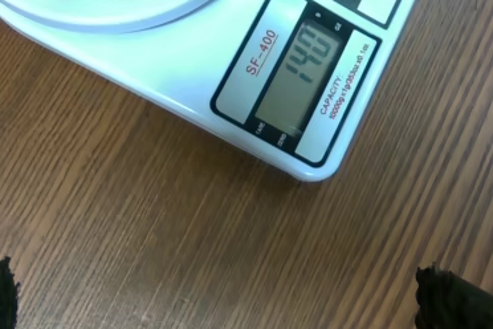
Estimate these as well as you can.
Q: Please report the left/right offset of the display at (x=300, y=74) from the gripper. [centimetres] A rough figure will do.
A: 3 right
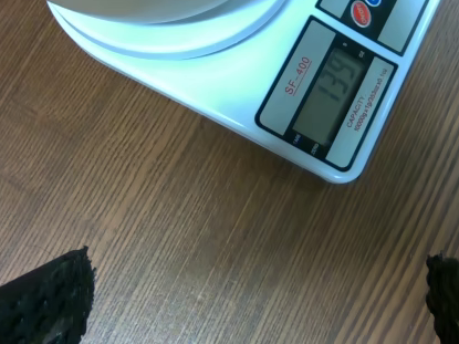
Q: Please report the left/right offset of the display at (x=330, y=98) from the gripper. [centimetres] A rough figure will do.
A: 3 right
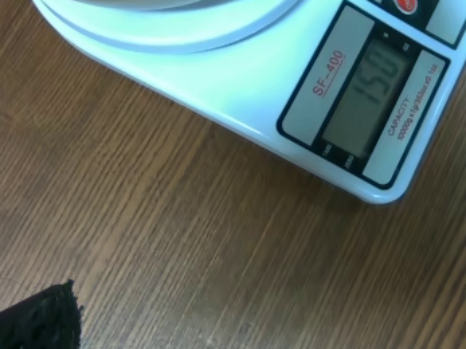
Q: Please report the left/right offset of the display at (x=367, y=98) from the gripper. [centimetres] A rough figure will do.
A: 3 right
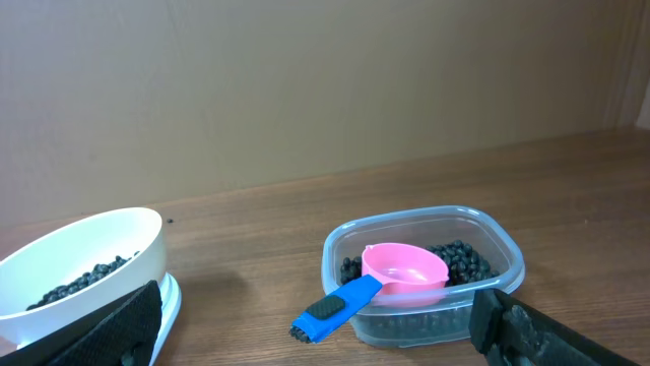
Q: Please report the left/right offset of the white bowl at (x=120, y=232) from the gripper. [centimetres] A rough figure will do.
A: 25 left
